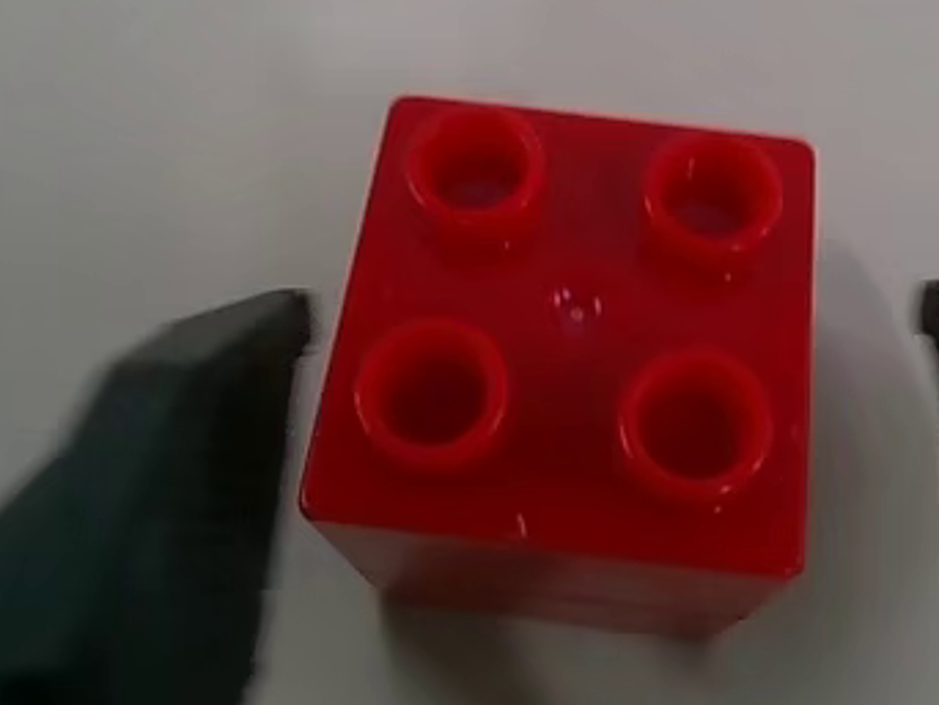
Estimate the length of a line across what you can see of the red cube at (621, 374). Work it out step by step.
Physical span ≈ 3.6 cm
Edges: (334, 340), (811, 397)
Apparent span = √((811 − 334)² + (397 − 340)²) = 480 px
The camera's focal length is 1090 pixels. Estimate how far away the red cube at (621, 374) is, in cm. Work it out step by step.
Depth = focal length × physical span / apparent span = 1090 × 3.6 / 480 = 8.2 cm
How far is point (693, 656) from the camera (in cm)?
10.0
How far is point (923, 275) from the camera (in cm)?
11.3
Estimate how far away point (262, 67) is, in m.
0.130
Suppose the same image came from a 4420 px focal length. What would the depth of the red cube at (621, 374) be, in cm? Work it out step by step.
Depth = focal length × physical span / apparent span = 4420 × 3.6 / 480 = 33.1 cm
